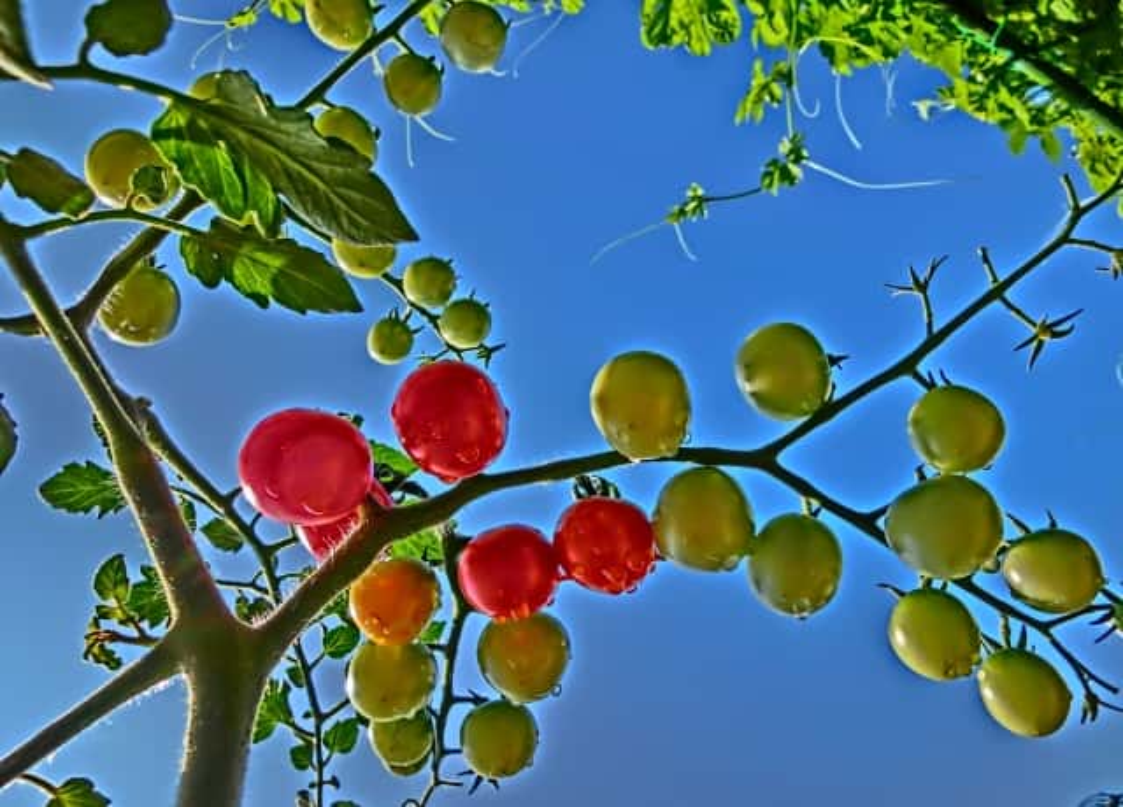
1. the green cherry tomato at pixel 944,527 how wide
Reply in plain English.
Just about 2.4 centimeters.
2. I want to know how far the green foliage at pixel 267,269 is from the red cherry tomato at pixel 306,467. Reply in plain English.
About 4.9 centimeters, straight-line.
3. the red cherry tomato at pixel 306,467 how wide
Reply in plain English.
Around 2.7 centimeters across.
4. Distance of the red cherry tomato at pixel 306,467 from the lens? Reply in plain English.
Its depth is about 41.4 centimeters.
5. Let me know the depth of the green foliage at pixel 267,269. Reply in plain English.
Its depth is about 39.7 centimeters.
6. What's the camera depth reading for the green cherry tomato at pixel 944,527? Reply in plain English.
Depth: 42.1 centimeters.
